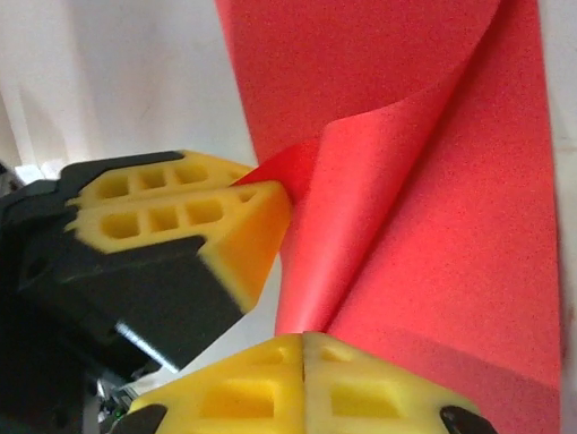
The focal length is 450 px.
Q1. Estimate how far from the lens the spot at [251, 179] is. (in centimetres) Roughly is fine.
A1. 14 cm

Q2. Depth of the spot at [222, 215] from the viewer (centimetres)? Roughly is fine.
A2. 14 cm

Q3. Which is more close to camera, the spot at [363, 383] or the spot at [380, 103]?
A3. the spot at [363, 383]

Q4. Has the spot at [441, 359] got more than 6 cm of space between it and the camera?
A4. yes

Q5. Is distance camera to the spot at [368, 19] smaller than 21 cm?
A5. yes

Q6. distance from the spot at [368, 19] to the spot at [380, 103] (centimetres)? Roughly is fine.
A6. 2 cm

